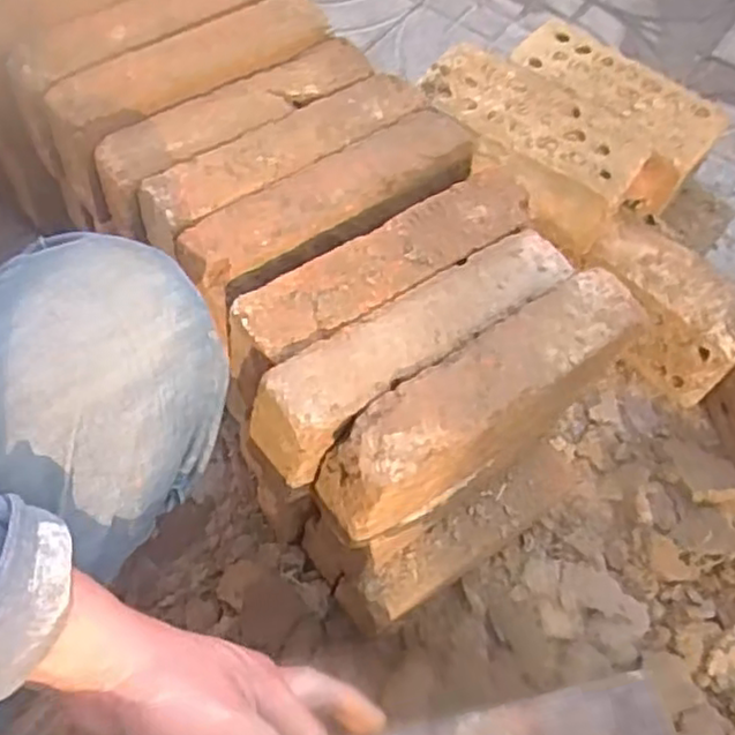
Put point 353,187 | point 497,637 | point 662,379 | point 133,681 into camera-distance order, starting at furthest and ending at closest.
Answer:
point 662,379
point 497,637
point 353,187
point 133,681

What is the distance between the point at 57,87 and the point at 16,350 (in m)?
0.302

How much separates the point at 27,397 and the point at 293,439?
6.43 inches

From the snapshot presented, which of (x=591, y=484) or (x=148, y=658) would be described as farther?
(x=591, y=484)

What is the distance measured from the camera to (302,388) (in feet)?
1.556

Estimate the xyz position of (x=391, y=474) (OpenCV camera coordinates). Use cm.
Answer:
(1.3, 6.0, 45.4)

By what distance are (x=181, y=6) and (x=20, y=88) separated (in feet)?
0.484

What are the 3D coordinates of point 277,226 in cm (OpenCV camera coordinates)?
(-6.1, -9.6, 53.5)

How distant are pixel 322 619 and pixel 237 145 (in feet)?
1.361

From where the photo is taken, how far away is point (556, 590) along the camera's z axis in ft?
2.567

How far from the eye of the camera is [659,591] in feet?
2.559

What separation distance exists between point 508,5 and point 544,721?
3.799 ft

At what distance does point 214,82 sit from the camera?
602 millimetres

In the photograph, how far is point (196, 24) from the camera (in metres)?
0.622

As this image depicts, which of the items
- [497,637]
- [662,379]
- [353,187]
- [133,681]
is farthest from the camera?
[662,379]

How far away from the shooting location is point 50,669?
0.337 metres

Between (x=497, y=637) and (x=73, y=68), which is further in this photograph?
(x=497, y=637)

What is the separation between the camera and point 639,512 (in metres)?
0.813

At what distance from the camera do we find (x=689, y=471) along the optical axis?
32.94 inches

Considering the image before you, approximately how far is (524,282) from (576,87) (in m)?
0.472

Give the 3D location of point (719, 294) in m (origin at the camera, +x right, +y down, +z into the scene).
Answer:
(0.368, -0.077, 0.855)

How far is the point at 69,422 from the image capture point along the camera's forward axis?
1.184 ft

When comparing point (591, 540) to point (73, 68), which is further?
point (591, 540)
